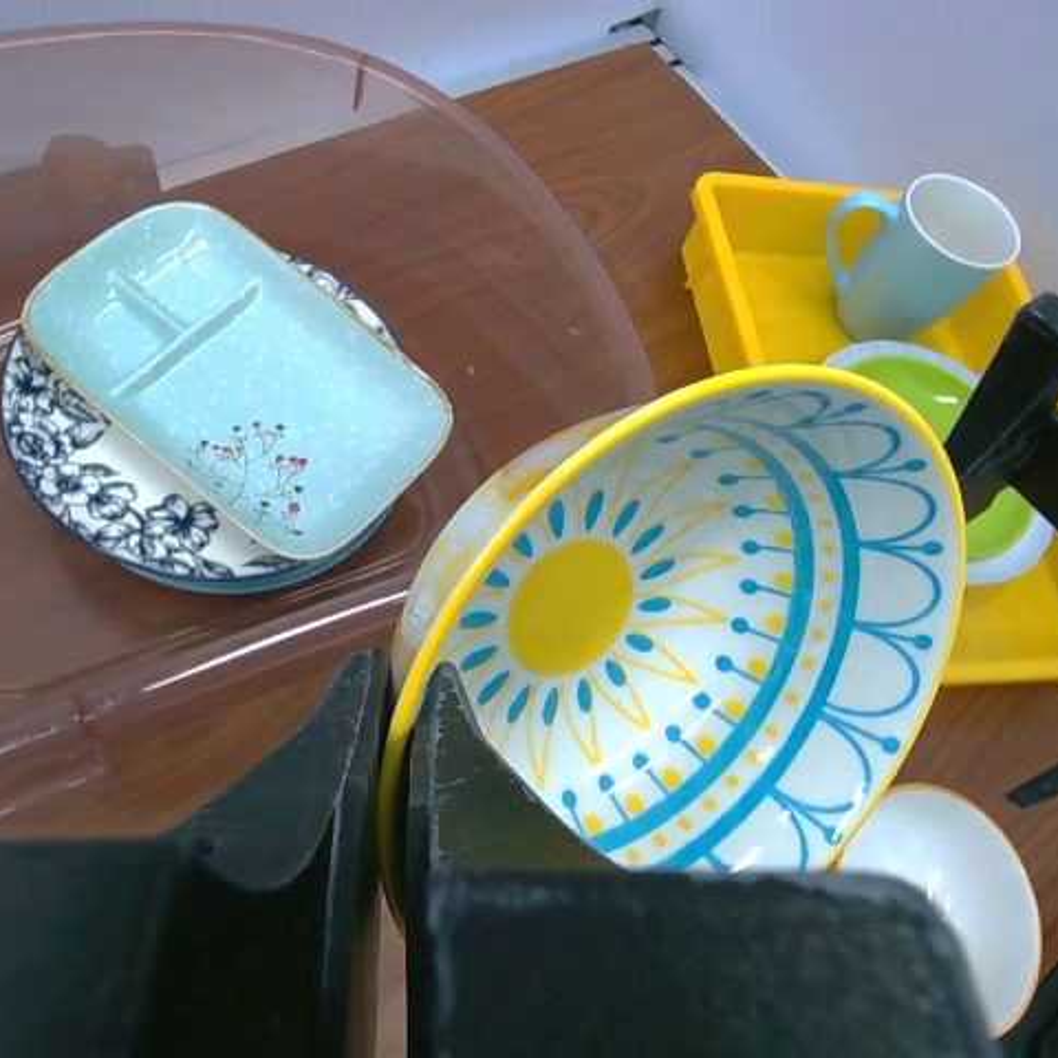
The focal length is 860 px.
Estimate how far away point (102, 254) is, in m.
0.463
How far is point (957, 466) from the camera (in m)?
0.287
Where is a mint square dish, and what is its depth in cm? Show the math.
Pixel: (177, 320)
Endpoints: (88, 243), (392, 502)
Size in pixels = √((392 − 88)² + (502 − 243)²) = 399 px
Actual size ≈ 21.9 cm
Depth = focal length × actual size / size in pixels = 860 × 21.9 / 399 = 47.2 cm
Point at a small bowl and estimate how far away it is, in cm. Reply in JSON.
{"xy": [931, 838], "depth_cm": 41.3}
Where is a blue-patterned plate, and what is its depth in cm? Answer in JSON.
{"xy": [93, 479], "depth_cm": 43.4}
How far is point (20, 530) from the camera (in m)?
0.463
